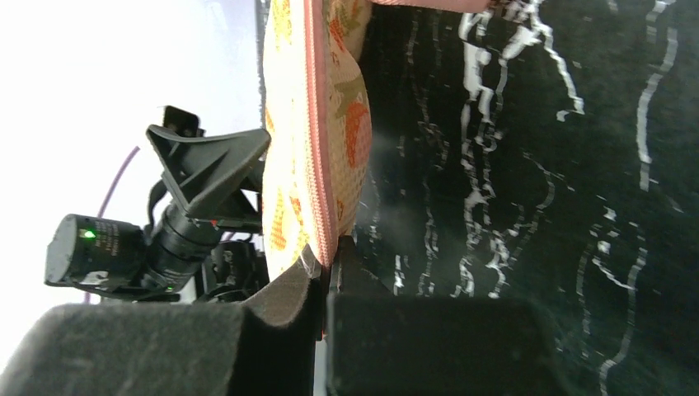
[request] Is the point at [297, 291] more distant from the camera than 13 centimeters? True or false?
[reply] False.
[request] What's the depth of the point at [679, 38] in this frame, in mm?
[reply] Looks like 117 millimeters.
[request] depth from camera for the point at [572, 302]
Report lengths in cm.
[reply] The camera is 15.9 centimeters from the point at [572, 302].
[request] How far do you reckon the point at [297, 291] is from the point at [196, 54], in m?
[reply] approx 0.694 meters
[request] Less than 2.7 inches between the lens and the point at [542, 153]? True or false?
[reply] False.
